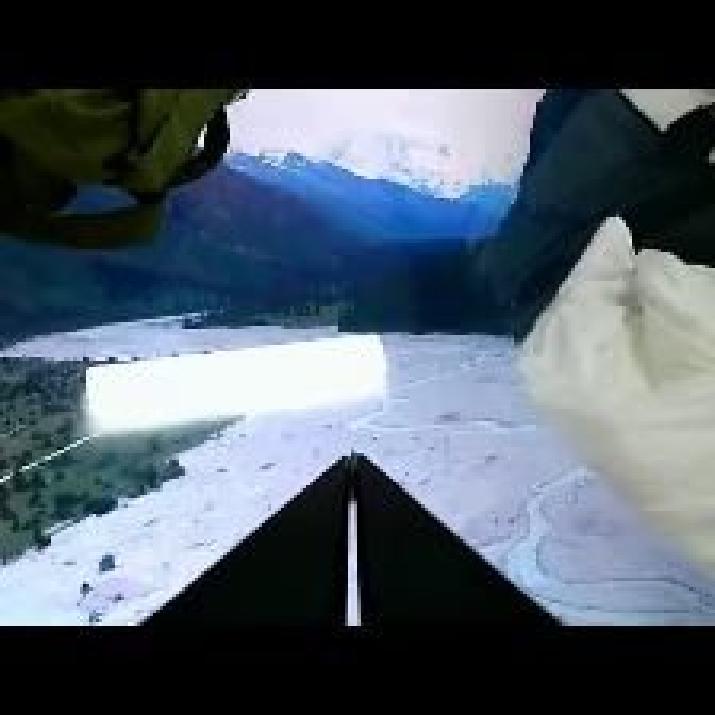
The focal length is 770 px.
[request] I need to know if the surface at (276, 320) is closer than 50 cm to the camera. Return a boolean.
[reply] false
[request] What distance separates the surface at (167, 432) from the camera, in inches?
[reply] Its depth is about 22.5 in.
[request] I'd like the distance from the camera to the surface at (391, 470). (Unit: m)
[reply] Approximately 0.608 m.
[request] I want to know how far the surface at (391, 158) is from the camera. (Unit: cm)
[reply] Approximately 77.4 cm.
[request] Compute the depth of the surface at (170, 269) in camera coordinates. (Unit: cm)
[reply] Around 63.6 cm.
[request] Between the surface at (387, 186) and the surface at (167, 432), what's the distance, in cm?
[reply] ~34.4 cm
